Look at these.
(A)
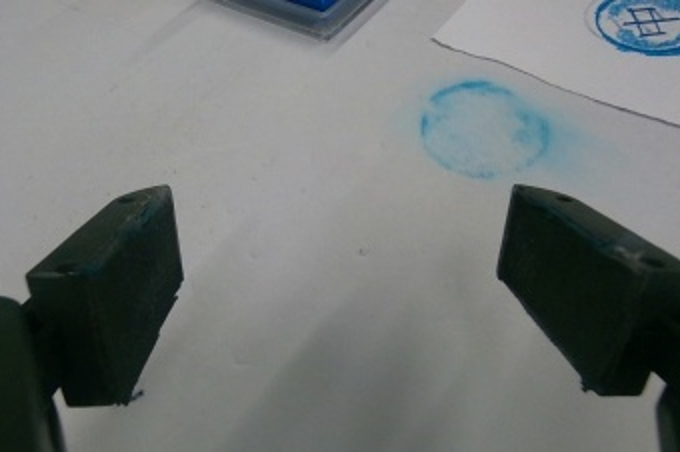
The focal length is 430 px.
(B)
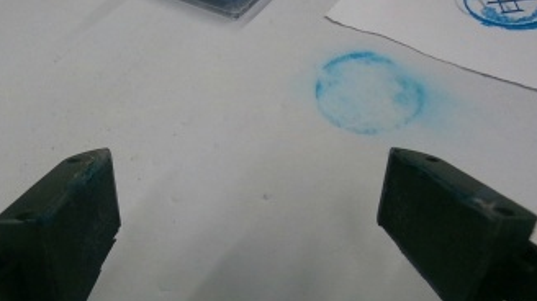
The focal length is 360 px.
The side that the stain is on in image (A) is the right.
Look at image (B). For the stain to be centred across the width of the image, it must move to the left.
